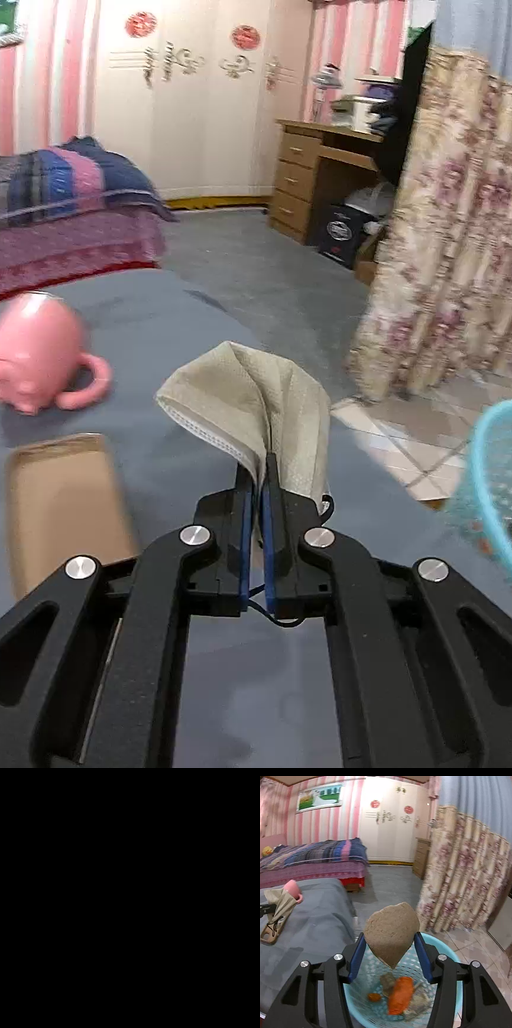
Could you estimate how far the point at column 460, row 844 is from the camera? The depth is 55.6 centimeters.
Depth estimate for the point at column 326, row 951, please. About 22.6 centimeters from the camera.
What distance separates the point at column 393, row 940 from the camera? 10.5 centimeters or so.
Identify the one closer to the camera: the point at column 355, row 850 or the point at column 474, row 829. The point at column 474, row 829 is closest.
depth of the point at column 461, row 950 Estimated at 80.3 centimeters.
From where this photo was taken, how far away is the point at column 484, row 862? Around 62.7 centimeters.
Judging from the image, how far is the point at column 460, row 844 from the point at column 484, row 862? Best guess: 29.6 centimeters.
